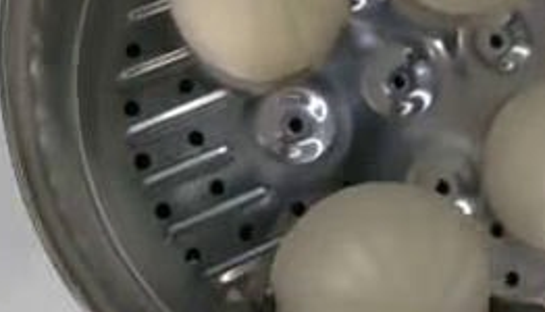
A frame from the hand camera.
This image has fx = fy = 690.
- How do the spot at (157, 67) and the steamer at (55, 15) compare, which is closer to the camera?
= steamer at (55, 15)
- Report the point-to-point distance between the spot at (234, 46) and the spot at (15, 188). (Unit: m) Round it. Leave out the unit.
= 0.23
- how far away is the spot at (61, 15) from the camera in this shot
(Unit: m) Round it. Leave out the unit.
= 0.27
